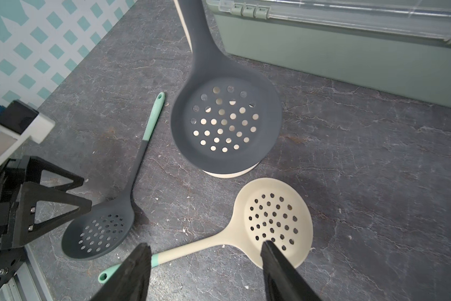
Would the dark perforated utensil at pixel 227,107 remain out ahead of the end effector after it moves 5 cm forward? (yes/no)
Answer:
Yes
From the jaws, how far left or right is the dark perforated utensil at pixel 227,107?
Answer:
Right by 2.1 cm
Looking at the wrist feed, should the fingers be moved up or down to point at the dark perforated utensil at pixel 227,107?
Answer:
Up
